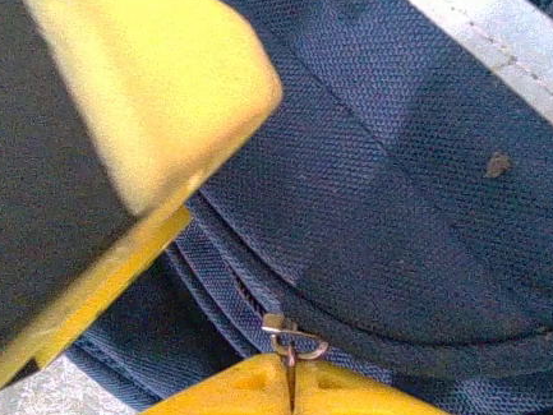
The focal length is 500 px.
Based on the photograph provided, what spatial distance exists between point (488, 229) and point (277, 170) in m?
0.04

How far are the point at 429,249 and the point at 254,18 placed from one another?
0.179ft

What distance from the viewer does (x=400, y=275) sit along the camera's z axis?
3.12 inches

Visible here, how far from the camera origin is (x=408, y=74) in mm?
76

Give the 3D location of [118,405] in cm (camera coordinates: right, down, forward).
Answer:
(-6.8, 8.5, 21.8)

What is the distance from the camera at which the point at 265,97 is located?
6.5 centimetres

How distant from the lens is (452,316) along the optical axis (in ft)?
0.25

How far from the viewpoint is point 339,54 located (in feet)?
0.27

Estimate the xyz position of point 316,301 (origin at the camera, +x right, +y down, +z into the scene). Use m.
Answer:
(0.007, 0.017, 0.089)

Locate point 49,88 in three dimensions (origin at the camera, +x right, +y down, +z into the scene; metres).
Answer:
(-0.021, -0.011, 0.045)

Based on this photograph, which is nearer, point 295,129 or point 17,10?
point 17,10

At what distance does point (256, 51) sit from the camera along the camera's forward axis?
6.9 cm

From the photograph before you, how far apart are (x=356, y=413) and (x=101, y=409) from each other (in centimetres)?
18.3

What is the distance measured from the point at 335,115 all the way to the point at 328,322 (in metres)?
0.04

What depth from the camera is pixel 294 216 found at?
89mm

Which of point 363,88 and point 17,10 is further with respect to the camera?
point 363,88

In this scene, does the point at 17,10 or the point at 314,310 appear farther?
the point at 314,310

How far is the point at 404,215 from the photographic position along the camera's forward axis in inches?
3.05

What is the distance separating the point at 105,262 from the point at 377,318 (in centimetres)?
5.0

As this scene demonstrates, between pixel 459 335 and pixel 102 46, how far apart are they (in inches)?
2.54

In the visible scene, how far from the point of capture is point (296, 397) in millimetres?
75
